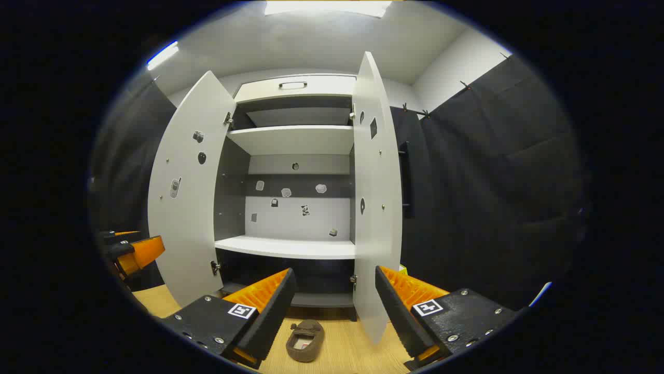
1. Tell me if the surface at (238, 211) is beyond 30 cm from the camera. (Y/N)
Y
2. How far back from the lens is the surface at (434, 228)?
about 95 cm
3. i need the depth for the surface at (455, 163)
about 87 cm
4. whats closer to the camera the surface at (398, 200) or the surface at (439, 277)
the surface at (398, 200)
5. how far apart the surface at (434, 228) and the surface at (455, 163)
about 52 cm
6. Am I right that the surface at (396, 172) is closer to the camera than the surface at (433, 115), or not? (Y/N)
Y
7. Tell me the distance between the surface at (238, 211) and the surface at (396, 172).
about 70 cm
